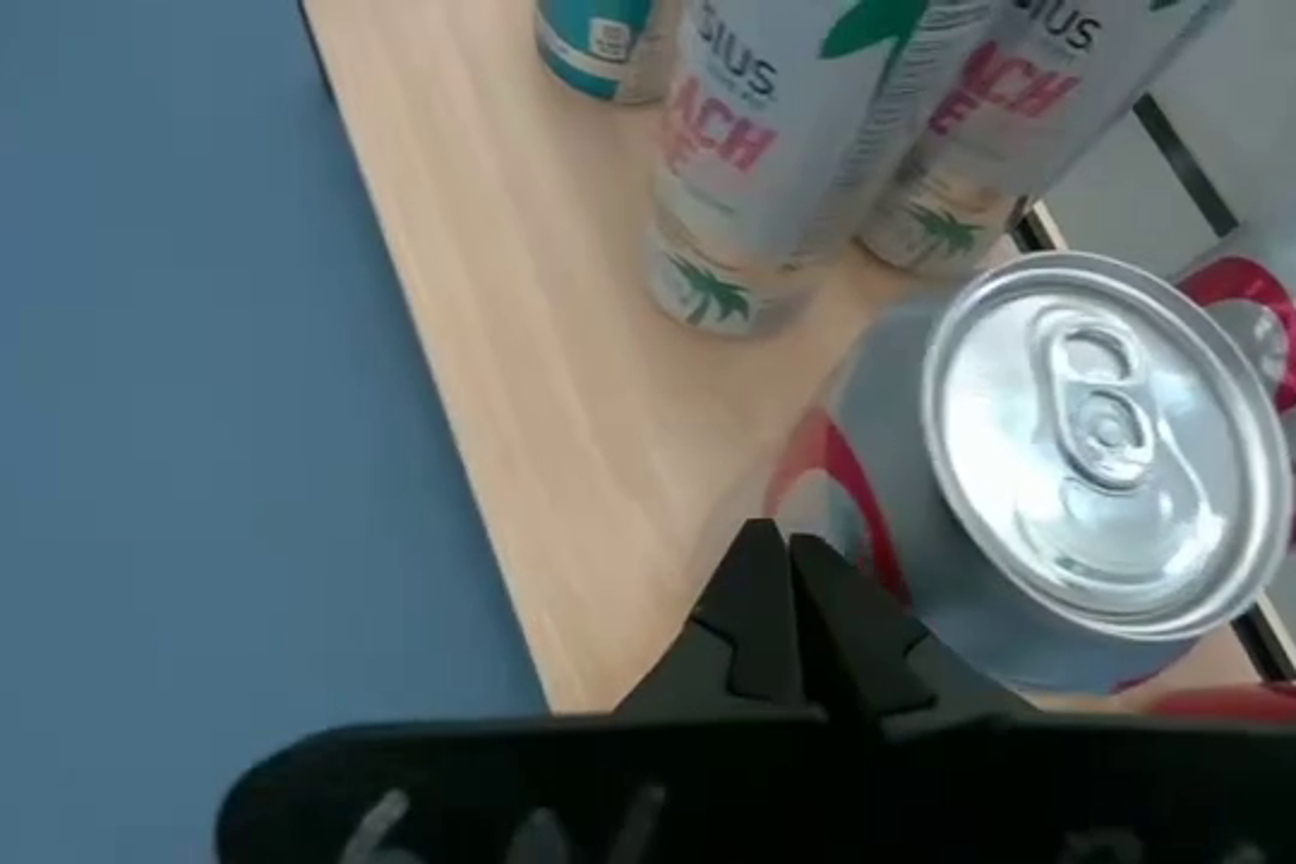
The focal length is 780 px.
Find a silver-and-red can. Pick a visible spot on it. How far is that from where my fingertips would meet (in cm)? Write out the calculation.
Where the fingertips would meet: at (795, 568), depth: about 10.9 cm
Silver-and-red can: at (1071, 483), depth: about 10.1 cm
Ahead = object depth - fingertip depth = 10.1 - 10.9 = -0.8 cm
Right of the fingertips: about 3.5 cm
Down from the fingertips: about -1.2 cm
Distance = sqrt(ahead^2 + right^2 + down^2) = sqrt((-0.8)^2 + 3.5^2 + (-1.2)^2) = 3.8 cm
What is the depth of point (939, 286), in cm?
25.3
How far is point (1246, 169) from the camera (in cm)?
169.8
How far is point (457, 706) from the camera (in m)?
0.227
